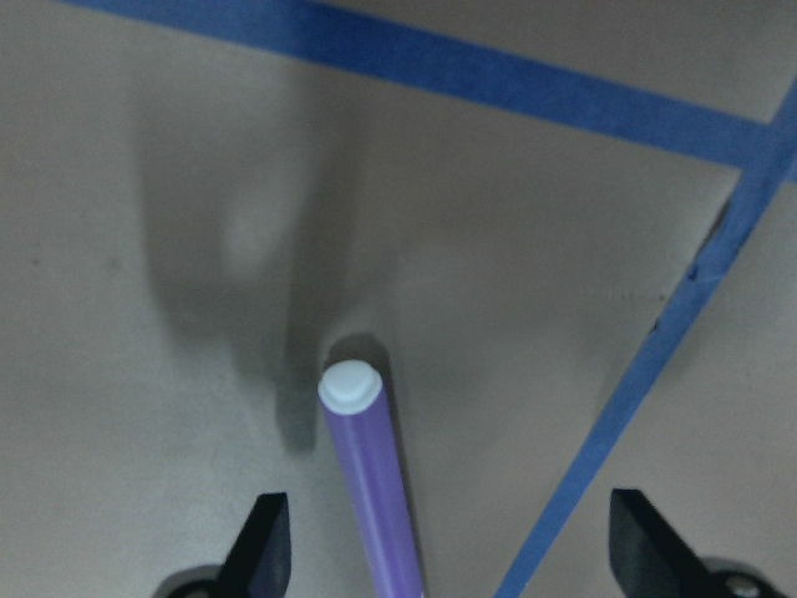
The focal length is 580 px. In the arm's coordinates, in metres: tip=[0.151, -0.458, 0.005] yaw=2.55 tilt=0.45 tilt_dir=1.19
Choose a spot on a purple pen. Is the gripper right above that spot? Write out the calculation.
Purple pen: at (353, 393)
Where the gripper would land: (439, 473)
Gap right in the image ≈ -0.023 m
Gap up in the image ≈ 0.043 m
Image right, in the arm's axes = (cos(yaw), sin(yaw)) = (cos(2.55), sin(2.55)) = (-0.830, 0.558)
Image up, in the arm's axes = (-sin(yaw), cos(yaw)) = (-0.558, -0.830)
Move = gap right × image right + gap up × image up = -0.023 × (-0.830, 0.558) + 0.043 × (-0.558, -0.830) = (-0.005, -0.049) m
Goal = tip + move = (0.151, -0.458) + (-0.005, -0.049) = (0.146, -0.507) m
Distance to move = √((-0.005)² + (-0.049)²) = 0.049 m
Lined up (within 0.02 m)? 0.049 ≥ 0.02, so no
